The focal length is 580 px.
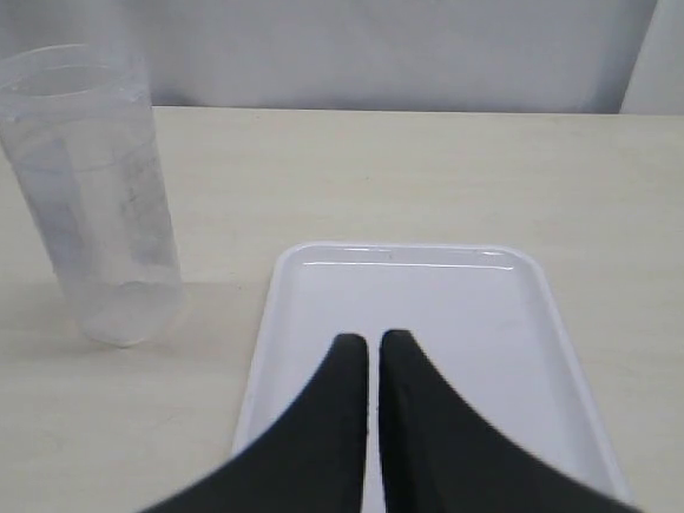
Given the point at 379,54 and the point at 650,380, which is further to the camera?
the point at 379,54

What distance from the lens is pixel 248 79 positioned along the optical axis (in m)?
0.680

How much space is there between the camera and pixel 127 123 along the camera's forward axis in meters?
0.300

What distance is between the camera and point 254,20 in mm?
639

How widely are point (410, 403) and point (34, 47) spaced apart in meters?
0.726

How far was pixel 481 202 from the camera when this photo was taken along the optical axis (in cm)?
52.4

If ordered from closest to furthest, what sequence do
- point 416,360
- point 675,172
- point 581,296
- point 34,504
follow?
1. point 416,360
2. point 34,504
3. point 581,296
4. point 675,172

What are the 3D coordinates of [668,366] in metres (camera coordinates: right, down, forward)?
(0.206, 0.069, 0.369)

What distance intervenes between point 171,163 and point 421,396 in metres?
0.535

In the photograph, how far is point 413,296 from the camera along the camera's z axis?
0.418m

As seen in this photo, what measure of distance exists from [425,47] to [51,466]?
0.550 metres

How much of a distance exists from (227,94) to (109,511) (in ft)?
1.676

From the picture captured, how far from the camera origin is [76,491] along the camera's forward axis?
302 mm

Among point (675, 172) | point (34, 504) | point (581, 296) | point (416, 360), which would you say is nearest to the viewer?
point (416, 360)

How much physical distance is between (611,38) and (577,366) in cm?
45.9

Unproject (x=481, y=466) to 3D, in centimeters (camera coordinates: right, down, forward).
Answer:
(1.6, 2.4, 6.8)

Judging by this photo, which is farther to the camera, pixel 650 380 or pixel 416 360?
pixel 650 380

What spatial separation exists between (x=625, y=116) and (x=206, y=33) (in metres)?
0.494

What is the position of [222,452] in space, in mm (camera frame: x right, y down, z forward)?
(-64, 105, 319)

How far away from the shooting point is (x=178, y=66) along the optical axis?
672mm

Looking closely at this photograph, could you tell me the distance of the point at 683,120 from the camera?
2.202ft

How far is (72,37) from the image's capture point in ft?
2.140
